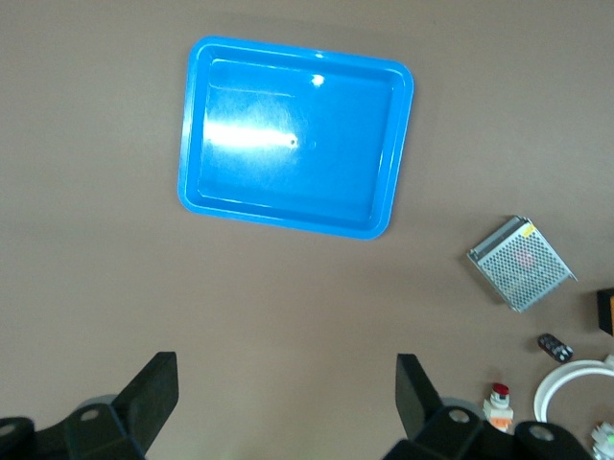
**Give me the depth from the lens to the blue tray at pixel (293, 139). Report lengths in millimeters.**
around 585 mm

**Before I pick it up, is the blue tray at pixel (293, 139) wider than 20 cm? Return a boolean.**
true

